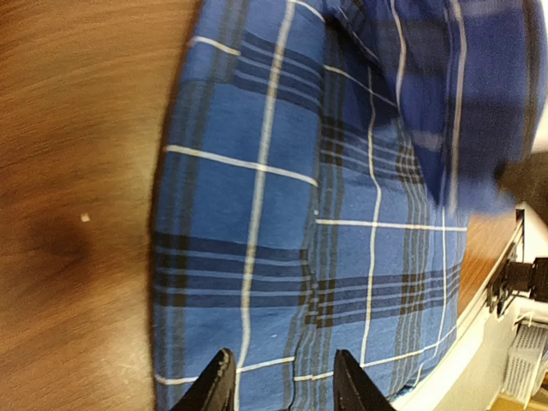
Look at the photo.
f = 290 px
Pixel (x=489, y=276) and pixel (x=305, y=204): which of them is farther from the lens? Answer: I think pixel (x=489, y=276).
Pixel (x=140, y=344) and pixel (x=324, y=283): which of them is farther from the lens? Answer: I think pixel (x=324, y=283).
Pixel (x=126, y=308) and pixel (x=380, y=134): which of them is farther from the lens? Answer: I think pixel (x=380, y=134).
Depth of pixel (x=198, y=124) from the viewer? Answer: Roughly 14.4 cm from the viewpoint.
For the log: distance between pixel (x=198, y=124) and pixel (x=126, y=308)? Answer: Around 11.0 cm.
